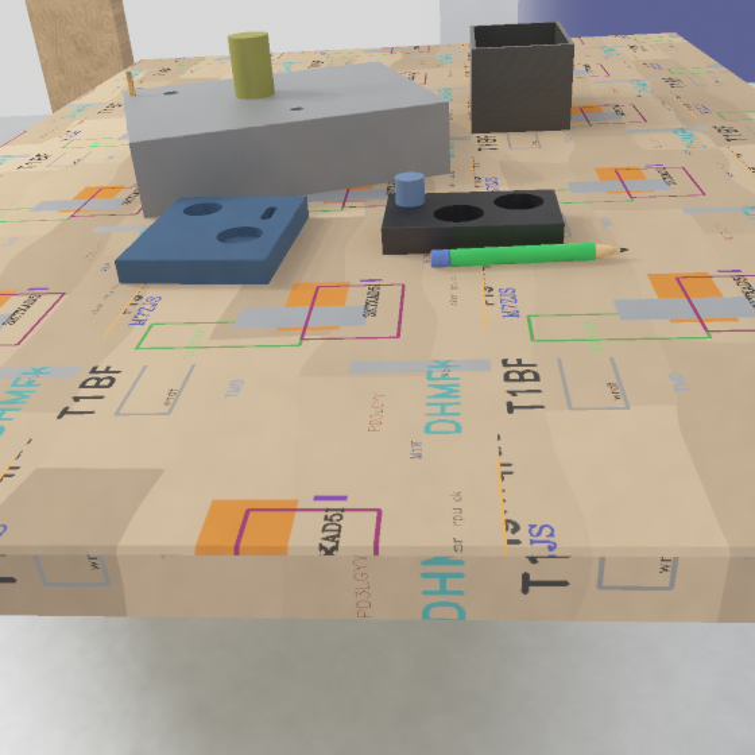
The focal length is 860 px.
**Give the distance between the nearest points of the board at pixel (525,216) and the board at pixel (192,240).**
49 millimeters.

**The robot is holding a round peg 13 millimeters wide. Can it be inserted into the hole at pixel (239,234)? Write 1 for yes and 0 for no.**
1

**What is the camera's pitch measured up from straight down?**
60°.

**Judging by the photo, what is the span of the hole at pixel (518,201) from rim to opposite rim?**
27 millimeters.

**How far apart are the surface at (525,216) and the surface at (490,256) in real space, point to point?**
37 millimeters.

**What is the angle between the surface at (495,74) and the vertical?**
0°.

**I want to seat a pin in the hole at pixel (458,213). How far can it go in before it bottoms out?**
8 millimeters.

